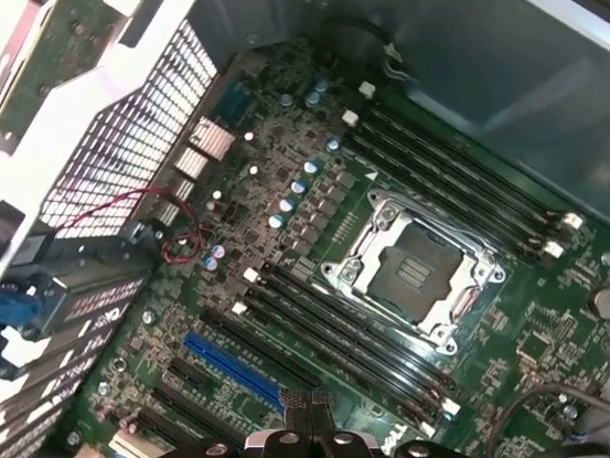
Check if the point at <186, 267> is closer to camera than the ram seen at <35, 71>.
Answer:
No
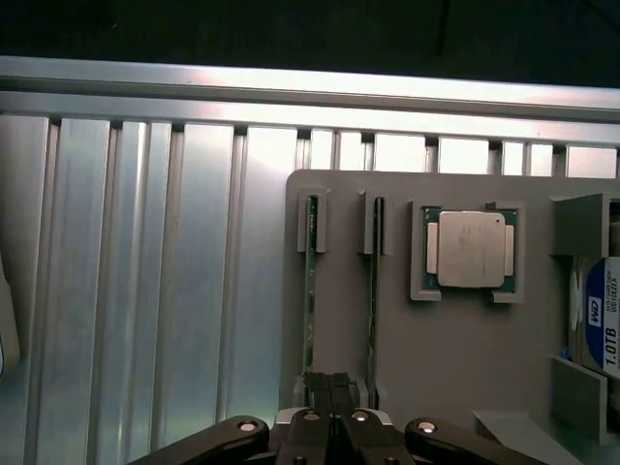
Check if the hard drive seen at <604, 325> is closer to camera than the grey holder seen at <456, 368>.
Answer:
Yes
